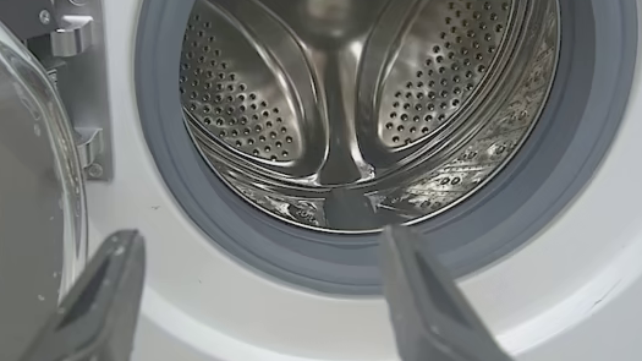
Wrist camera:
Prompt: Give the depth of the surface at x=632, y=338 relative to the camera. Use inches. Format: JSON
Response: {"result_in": 19.9}

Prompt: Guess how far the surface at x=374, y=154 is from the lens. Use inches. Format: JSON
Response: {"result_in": 34.0}

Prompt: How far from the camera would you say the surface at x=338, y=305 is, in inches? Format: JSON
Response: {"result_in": 19.5}

